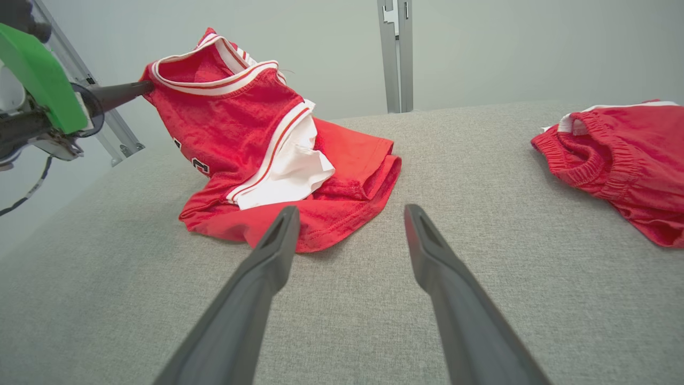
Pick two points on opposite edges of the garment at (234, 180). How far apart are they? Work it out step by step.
Actual span: about 19.6 cm
Opposite edges: (199, 232), (295, 92)
Apparent span = sqrt((295 - 199)^2 + (232 - 92)^2) = 170 px
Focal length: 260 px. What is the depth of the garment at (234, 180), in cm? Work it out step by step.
Depth = focal length * actual span / apparent span = 260 * 19.6 / 170 = 30.0 cm
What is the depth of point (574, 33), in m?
0.576
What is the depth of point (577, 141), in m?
0.267
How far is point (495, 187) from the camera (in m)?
0.275
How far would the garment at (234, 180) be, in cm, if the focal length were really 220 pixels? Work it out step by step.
Depth = focal length * actual span / apparent span = 220 * 19.6 / 170 = 25.4 cm
